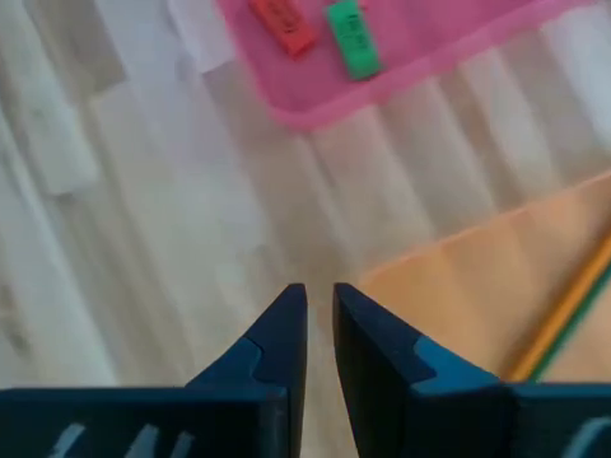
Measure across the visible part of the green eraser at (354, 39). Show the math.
True size ~ 2.0 cm
Opposite edges: (338, 46), (369, 34)
Apparent size = sqrt((369 - 338)**2 + (46 - 34)**2) = 33 px
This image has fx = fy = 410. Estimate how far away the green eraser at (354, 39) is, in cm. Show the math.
Depth = focal length * true size / apparent size = 410 * 2.0 / 33 = 24.8 cm
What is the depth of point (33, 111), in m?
0.273
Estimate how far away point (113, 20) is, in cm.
27.2
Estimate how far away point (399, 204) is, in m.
0.260
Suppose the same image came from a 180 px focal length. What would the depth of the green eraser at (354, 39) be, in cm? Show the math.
Depth = focal length * true size / apparent size = 180 * 2.0 / 33 = 10.9 cm
